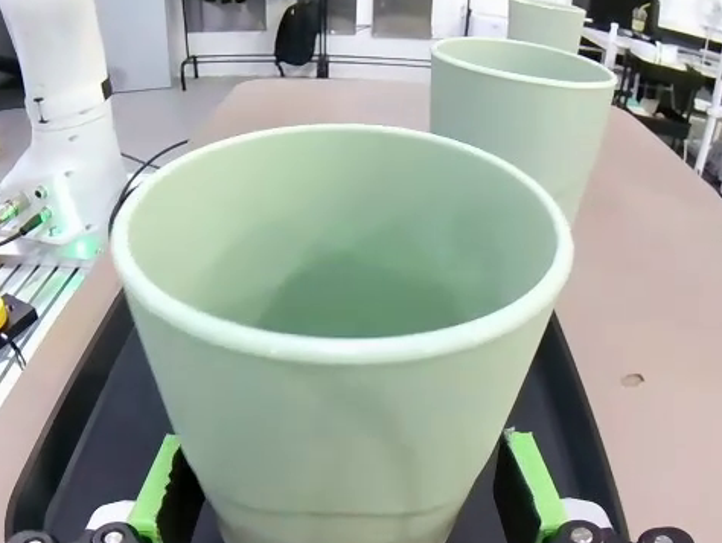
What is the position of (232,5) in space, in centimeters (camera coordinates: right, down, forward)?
(-92.9, -197.5, 369.2)

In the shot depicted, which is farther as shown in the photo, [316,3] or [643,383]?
[316,3]

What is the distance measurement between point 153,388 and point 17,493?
9.4 centimetres

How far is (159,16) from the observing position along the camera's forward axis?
11.367ft

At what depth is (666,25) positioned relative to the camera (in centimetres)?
232.3

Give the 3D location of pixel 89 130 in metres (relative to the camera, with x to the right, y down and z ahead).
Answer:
(-0.327, -0.174, 0.600)

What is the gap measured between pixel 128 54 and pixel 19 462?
4.076 m

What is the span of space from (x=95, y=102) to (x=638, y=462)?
650 millimetres

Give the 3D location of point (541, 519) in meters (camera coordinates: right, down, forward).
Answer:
(0.036, 0.048, 0.096)

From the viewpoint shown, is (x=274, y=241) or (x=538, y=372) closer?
(x=274, y=241)

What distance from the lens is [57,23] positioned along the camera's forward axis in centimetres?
49.2

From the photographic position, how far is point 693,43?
98.36 inches

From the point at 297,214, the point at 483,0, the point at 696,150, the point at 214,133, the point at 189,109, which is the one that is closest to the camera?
the point at 297,214

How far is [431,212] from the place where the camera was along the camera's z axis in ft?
0.449

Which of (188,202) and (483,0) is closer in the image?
(188,202)

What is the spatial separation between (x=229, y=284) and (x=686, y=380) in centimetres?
28.4

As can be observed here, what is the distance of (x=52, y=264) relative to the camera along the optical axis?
611 millimetres

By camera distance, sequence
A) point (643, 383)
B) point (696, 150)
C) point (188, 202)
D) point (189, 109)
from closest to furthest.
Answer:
point (188, 202) → point (643, 383) → point (696, 150) → point (189, 109)

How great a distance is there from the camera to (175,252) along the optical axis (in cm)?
11.8

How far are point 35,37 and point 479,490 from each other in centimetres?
60.0

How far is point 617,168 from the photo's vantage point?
0.558 m

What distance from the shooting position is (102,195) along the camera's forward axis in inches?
25.20

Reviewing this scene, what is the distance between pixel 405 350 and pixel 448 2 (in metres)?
4.148
